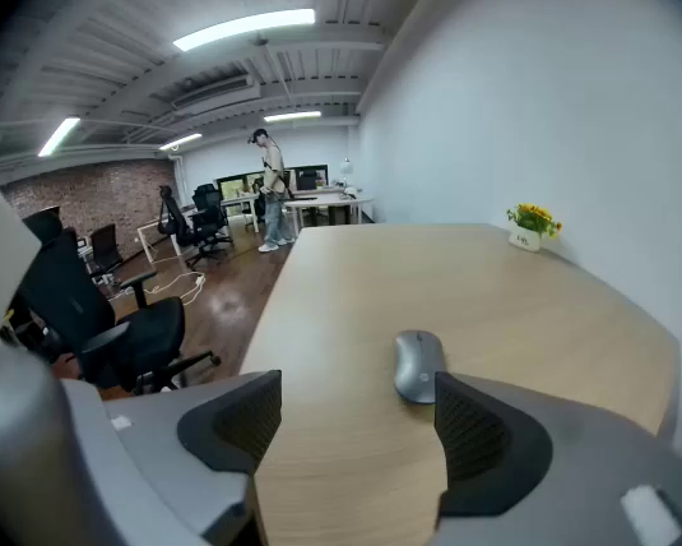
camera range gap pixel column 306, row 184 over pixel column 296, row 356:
450.2cm
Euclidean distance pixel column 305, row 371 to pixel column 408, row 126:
252.7cm
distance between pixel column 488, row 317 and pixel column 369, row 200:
180.4cm
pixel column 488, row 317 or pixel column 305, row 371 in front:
Pixel column 305, row 371
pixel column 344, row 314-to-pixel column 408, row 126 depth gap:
150.6cm
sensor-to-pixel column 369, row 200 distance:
188.1cm
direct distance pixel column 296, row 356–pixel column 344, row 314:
10.7cm
